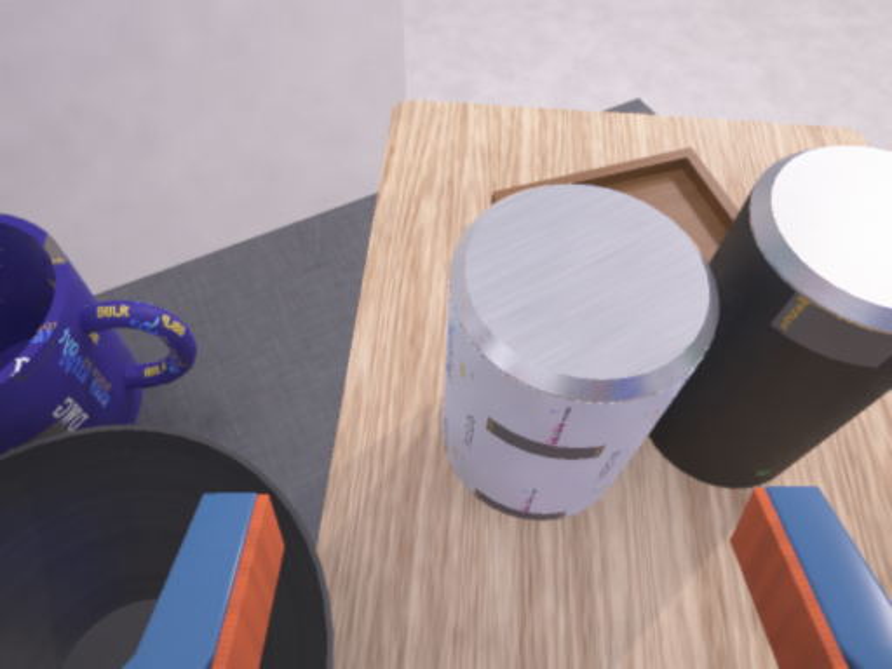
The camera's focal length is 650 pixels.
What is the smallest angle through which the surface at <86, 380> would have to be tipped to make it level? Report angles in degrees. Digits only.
88
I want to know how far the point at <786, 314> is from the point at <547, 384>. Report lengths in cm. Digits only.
7
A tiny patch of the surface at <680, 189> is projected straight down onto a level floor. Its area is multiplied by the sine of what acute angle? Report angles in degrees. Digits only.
90
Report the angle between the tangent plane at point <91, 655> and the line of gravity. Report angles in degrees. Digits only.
90
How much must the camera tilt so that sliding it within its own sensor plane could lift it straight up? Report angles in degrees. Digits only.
58
